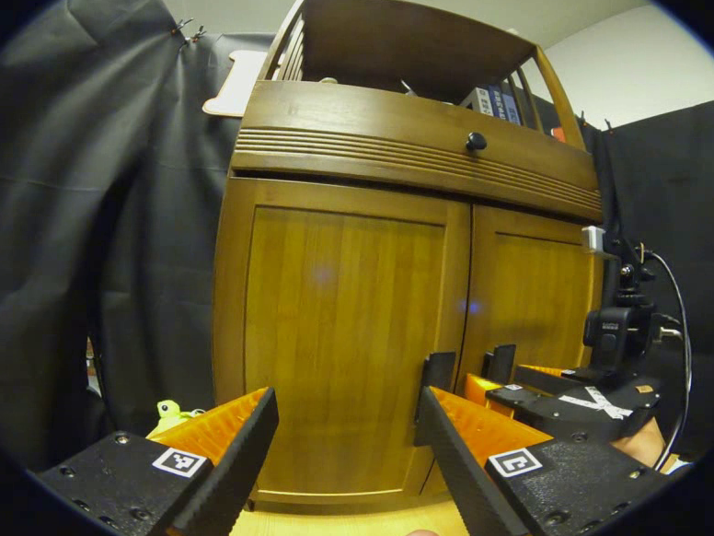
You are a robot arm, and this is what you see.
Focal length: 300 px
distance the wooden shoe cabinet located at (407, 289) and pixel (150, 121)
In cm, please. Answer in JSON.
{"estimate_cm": 77.7}
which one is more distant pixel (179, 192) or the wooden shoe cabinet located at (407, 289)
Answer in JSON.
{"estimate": "pixel (179, 192)"}
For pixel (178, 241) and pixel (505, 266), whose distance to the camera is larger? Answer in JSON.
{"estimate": "pixel (178, 241)"}
